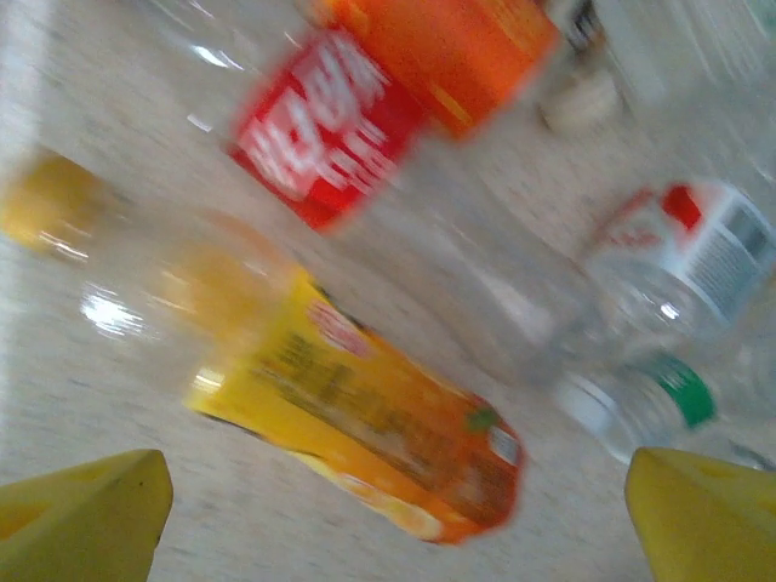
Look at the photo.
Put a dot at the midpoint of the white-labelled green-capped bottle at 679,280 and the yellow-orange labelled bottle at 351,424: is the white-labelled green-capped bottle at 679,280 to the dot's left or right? right
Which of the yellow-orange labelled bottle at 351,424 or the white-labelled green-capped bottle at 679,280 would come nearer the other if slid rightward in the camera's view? the yellow-orange labelled bottle
